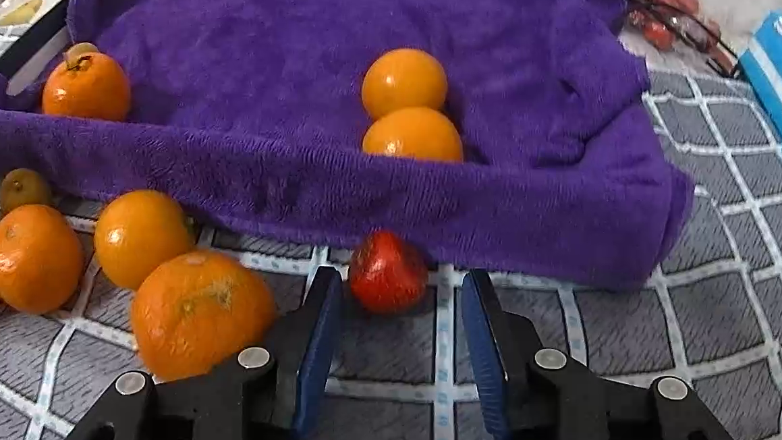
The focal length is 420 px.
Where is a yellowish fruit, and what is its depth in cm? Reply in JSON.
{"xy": [418, 133], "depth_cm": 13.1}
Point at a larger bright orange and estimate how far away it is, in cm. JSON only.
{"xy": [200, 306], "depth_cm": 9.0}
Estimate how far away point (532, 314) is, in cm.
12.3
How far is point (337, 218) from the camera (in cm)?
12.5
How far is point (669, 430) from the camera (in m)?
0.051
